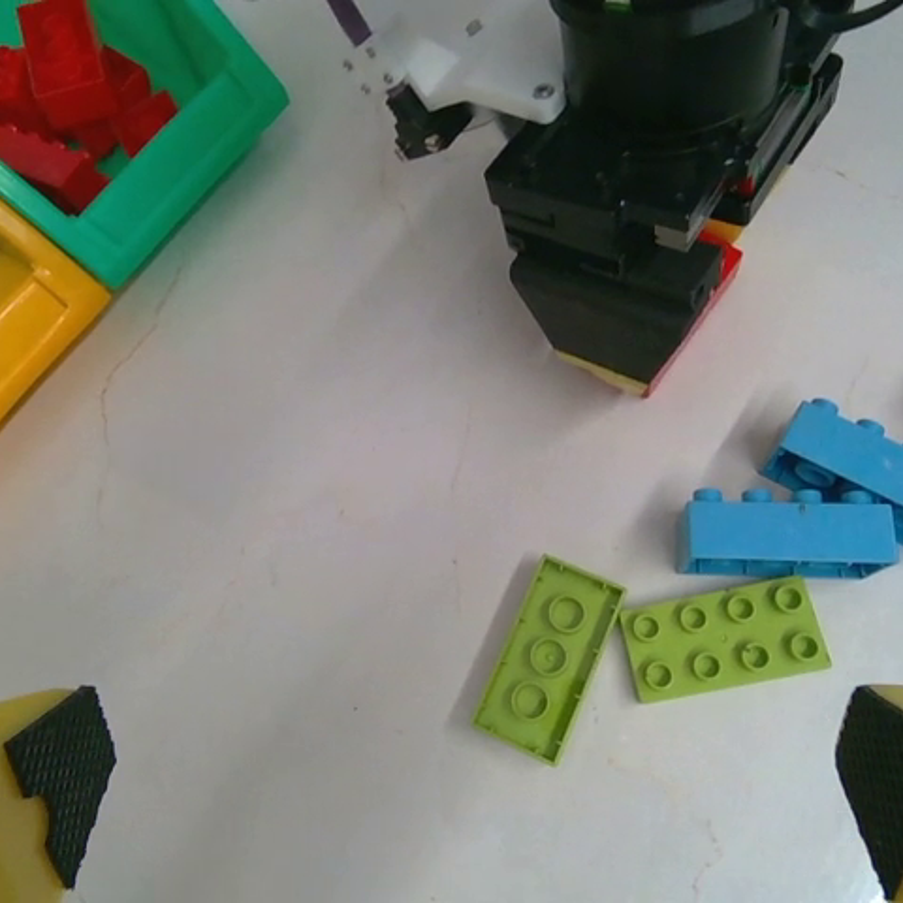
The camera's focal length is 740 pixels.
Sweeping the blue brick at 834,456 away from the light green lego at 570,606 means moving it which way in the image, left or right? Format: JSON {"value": "right"}
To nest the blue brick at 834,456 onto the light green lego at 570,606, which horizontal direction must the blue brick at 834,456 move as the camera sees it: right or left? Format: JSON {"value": "left"}
